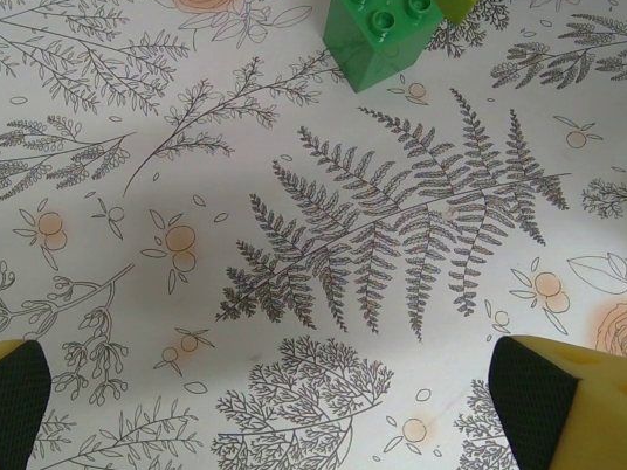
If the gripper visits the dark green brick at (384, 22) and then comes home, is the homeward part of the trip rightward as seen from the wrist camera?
no
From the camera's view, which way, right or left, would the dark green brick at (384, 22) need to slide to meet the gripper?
left
